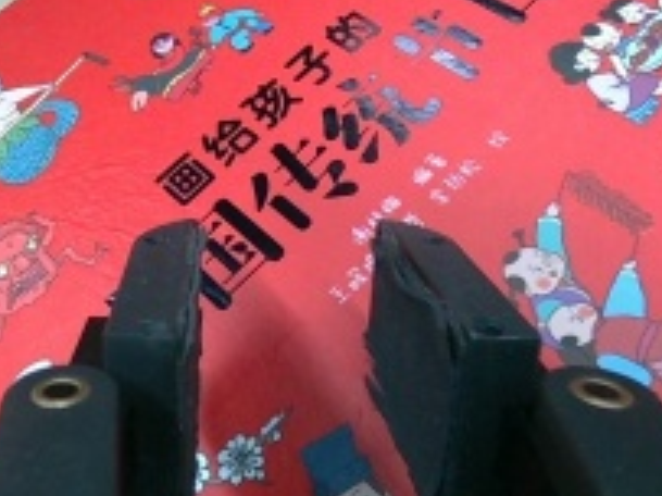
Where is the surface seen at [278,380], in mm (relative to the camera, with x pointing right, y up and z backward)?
(-9, -21, -112)

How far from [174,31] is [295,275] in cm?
6.4

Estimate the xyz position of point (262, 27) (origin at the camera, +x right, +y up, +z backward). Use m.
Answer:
(-0.014, 0.046, -0.145)

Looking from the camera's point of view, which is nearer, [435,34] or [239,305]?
[239,305]

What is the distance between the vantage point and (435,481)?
0.076m

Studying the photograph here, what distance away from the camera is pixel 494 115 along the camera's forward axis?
0.425 ft

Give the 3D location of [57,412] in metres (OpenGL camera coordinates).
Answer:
(-0.025, -0.015, -0.062)

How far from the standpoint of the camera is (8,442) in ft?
0.188

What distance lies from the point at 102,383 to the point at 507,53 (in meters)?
0.100

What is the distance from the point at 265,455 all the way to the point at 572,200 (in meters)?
0.064

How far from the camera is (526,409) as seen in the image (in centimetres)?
7.2

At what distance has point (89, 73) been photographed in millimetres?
145

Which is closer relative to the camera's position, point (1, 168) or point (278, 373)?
point (278, 373)

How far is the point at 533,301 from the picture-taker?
4.49 inches

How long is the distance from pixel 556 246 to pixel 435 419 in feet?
0.171

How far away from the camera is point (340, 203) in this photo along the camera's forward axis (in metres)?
0.125

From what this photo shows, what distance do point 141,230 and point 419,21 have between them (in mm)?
67

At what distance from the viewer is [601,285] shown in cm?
11.4

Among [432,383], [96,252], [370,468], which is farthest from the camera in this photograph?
[96,252]

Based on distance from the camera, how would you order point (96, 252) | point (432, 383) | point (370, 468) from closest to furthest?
point (432, 383)
point (370, 468)
point (96, 252)

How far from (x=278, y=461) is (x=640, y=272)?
61 millimetres

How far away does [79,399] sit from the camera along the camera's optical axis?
6.4 centimetres

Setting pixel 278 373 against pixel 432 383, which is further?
pixel 278 373
